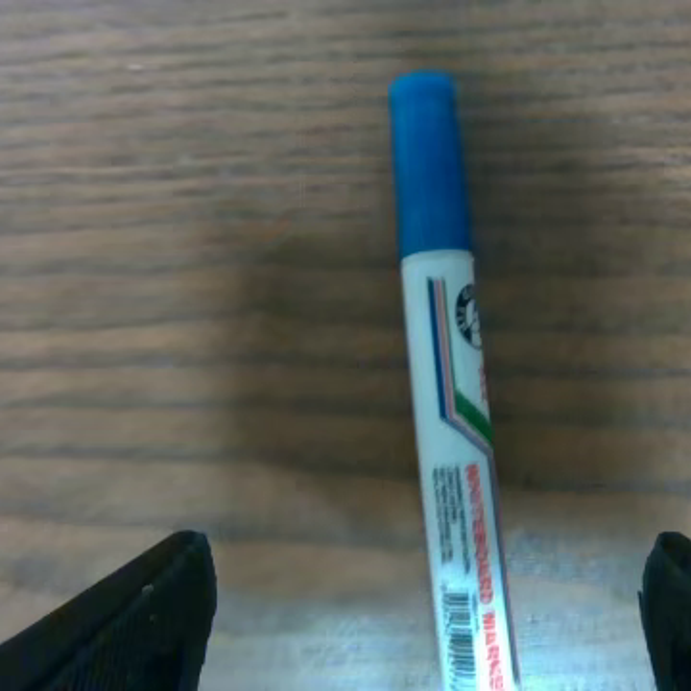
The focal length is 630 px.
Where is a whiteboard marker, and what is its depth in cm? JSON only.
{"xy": [428, 175], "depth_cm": 12.6}
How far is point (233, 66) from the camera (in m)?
0.145
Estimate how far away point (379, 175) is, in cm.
14.1
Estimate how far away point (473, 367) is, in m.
0.121
